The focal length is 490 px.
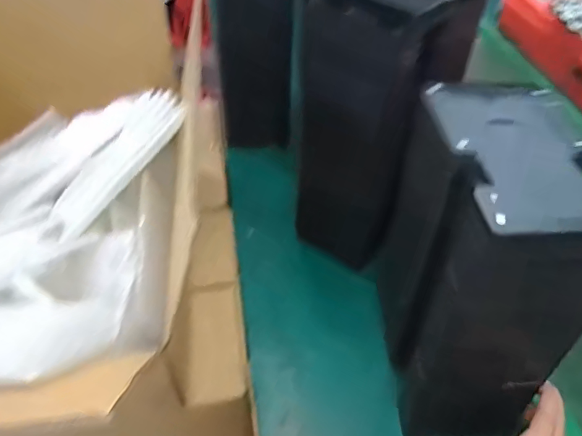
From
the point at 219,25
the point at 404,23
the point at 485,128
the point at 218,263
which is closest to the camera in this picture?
the point at 485,128

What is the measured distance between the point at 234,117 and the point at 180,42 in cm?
196.2

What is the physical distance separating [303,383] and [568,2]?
1092 millimetres

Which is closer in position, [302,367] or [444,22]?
[444,22]

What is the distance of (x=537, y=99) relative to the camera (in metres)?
0.415

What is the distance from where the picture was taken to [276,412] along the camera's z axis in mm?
521

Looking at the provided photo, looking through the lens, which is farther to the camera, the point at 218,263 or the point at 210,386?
the point at 218,263

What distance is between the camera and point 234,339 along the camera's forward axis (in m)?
0.633

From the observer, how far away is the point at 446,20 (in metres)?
0.497

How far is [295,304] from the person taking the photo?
65.0 cm

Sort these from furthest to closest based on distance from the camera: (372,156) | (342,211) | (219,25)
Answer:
(219,25)
(342,211)
(372,156)

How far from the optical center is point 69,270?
49.0 cm

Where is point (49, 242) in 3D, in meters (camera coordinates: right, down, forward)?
(-0.251, 0.026, 0.523)

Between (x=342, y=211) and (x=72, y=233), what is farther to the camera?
(x=342, y=211)

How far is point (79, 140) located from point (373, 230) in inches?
13.58

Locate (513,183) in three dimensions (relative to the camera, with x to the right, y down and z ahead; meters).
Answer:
(0.161, -0.025, 0.345)

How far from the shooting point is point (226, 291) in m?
0.673

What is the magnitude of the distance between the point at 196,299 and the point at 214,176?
0.239 m

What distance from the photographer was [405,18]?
1.455ft

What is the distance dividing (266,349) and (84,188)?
0.276 m

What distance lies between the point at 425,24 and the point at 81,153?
1.228 ft

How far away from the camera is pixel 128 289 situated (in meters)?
0.446

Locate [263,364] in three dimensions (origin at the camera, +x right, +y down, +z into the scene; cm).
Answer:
(-3.1, 17.3, 57.2)
